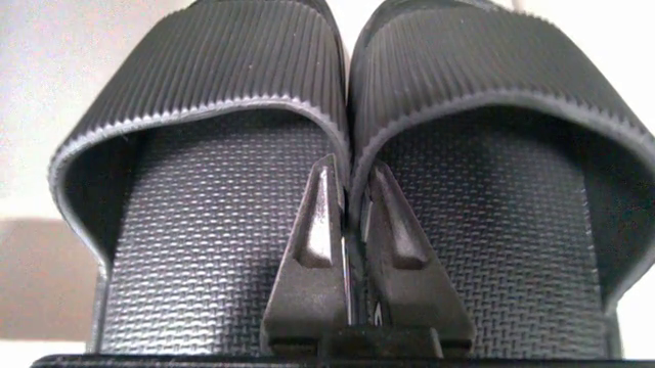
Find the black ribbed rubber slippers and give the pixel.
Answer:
[205,204]

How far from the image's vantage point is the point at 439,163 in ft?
0.474

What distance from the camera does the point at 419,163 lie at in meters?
0.142

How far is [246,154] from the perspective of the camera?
0.438 feet
